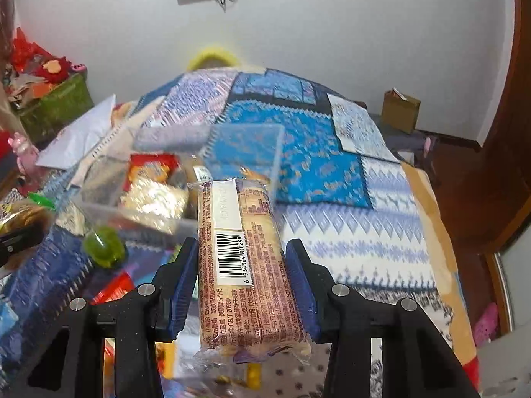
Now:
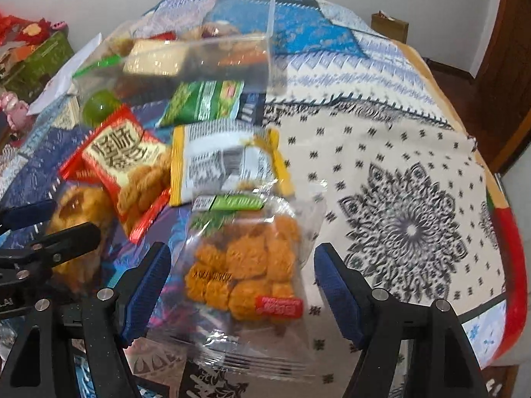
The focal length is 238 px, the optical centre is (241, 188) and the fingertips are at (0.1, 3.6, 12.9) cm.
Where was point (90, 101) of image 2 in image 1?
[92, 236]
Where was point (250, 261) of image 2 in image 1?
out of view
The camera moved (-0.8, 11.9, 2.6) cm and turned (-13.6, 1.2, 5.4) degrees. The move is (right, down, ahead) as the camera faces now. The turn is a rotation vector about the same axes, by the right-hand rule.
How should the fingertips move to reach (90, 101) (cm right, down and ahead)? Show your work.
In image 1: (92, 236)
Lens distortion: too large to triangulate
Depth by eye ≈ 21.9 cm
Right of the camera ≈ -17.2 cm
Down from the camera ≈ -9.9 cm
From the fingertips = (right, down, depth) - fingertips = (-17.2, -9.9, 21.9) - (0.1, 3.6, 12.9) = (-17.3, -13.5, 9.0) cm
Is that point where the fingertips would close? no
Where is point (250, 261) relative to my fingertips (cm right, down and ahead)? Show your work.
In image 1: out of view, so can't triangulate
Depth by eye ≈ 10.7 cm
Right of the camera ≈ 0.5 cm
Down from the camera ≈ 3.4 cm
From the fingertips = (right, down, depth) - fingertips = (0.5, 3.4, 10.7) - (0.1, 3.6, 12.9) = (0.4, -0.2, -2.2) cm
Is that point where the fingertips would close? yes
